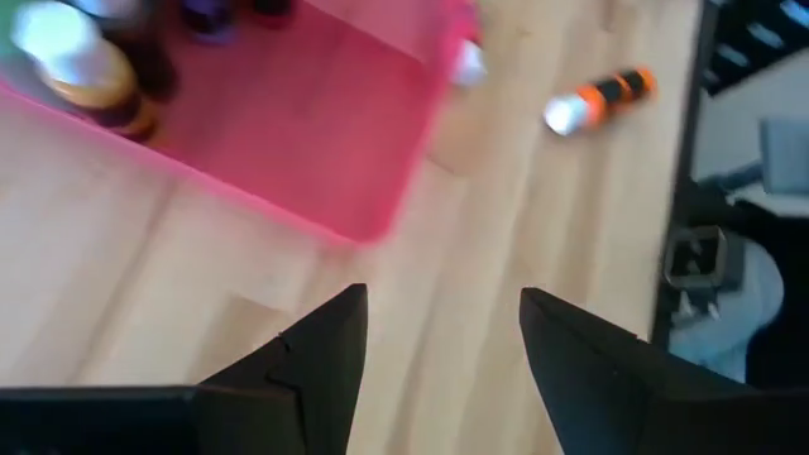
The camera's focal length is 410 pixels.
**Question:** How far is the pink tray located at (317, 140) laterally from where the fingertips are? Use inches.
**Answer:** left 3.0 inches

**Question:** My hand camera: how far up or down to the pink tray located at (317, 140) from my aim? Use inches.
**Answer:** up 0.6 inches

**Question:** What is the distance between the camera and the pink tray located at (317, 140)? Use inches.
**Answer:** 11.6 inches

